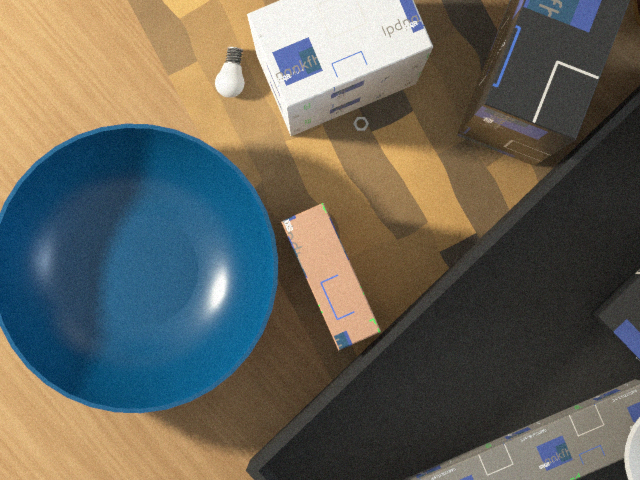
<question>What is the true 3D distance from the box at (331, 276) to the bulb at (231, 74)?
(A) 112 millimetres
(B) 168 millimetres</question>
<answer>B</answer>
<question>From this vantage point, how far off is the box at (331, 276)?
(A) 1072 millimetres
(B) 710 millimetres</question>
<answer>A</answer>
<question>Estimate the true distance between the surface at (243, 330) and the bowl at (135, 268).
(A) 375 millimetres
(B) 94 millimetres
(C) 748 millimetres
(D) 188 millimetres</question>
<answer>B</answer>
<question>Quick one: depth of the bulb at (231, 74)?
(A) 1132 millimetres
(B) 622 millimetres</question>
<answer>A</answer>
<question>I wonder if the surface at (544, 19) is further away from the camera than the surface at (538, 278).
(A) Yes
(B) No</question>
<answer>B</answer>
